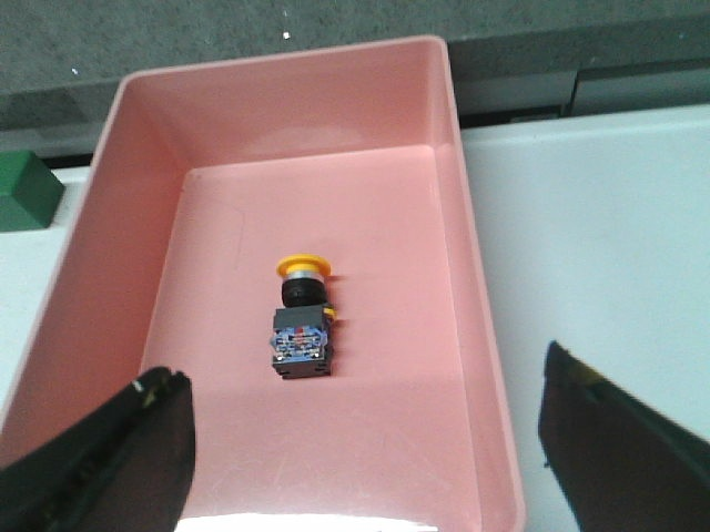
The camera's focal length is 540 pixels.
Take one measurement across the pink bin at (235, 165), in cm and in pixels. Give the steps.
Real size ~ 23.6 cm
Opposite edges: (35, 337), (484, 281)
Size in pixels = sqrt((484 - 35)**2 + (337 - 281)**2) = 452 px
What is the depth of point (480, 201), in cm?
42.5
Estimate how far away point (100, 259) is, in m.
0.350
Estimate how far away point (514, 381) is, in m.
0.343
